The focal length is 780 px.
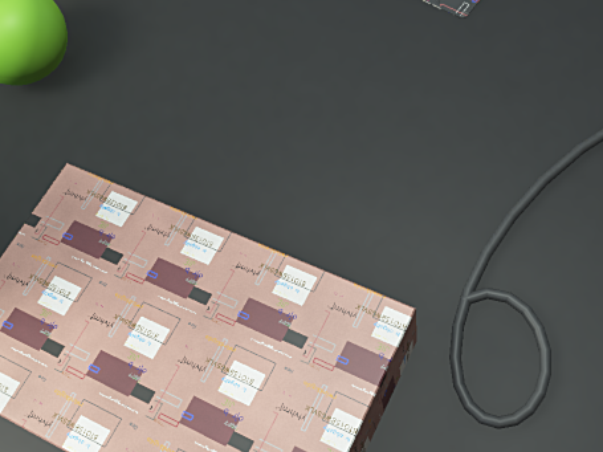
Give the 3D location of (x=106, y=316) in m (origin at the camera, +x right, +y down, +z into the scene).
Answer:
(-0.104, 0.048, 0.422)

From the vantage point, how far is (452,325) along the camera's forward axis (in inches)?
17.45

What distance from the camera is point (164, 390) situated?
15.69 inches

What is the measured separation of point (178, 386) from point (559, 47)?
337mm

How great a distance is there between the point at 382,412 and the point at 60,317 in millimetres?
183

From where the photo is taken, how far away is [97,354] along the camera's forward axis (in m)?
0.413

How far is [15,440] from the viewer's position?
45.5 cm

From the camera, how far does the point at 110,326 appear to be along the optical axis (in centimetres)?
41.9

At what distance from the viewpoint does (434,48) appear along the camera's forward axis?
53.8 cm

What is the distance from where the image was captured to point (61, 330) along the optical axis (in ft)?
1.384

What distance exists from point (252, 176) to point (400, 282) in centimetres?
12.3

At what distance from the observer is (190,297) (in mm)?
420

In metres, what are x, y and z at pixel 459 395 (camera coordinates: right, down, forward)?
(0.087, 0.093, 0.424)

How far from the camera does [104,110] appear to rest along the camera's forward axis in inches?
21.81

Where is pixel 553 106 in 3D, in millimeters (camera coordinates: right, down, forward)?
(164, -78, 503)
